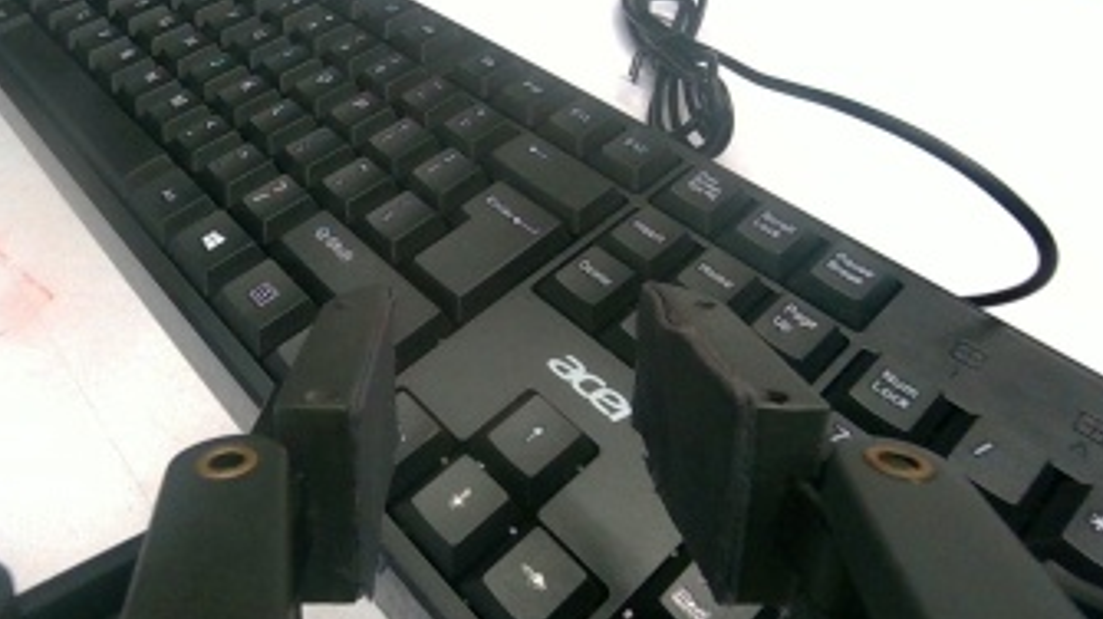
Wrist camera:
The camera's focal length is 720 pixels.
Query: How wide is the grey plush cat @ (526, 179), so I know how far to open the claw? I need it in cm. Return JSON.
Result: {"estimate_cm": null}
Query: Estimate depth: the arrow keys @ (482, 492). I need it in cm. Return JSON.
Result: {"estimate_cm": 13.0}
